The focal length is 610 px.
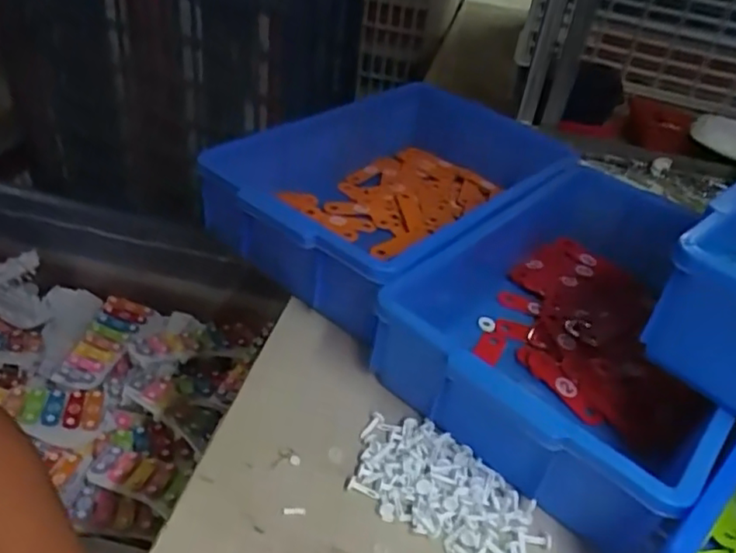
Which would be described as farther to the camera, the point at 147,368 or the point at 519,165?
the point at 147,368

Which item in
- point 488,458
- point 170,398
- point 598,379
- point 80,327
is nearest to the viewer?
point 488,458

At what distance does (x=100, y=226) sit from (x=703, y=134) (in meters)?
1.04

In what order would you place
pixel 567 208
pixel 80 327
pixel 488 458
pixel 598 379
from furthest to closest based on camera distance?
pixel 80 327 > pixel 567 208 > pixel 598 379 > pixel 488 458

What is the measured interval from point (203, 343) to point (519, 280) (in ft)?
2.14

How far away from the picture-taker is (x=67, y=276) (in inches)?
47.26

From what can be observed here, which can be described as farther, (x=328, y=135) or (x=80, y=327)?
(x=80, y=327)

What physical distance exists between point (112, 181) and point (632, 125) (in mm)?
1002

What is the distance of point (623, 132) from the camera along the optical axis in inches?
38.83

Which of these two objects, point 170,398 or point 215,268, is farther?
point 215,268

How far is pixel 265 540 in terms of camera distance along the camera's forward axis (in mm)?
392

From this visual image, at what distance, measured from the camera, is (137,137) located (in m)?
1.18

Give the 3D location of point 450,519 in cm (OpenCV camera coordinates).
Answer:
(5.7, 16.6, 41.6)

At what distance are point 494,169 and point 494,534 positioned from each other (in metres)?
0.47

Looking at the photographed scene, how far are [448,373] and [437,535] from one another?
109 mm

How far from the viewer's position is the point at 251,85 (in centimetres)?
99.5

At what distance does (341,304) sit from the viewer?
540 millimetres

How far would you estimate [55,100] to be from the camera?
1.20 metres

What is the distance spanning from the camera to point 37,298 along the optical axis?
1144 millimetres

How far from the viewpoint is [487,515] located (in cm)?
42.0

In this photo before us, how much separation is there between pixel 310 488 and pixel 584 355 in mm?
276

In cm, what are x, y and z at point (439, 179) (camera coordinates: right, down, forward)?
(9.1, -12.4, 77.7)

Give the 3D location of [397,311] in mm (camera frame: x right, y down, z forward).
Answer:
(21, 26, 443)
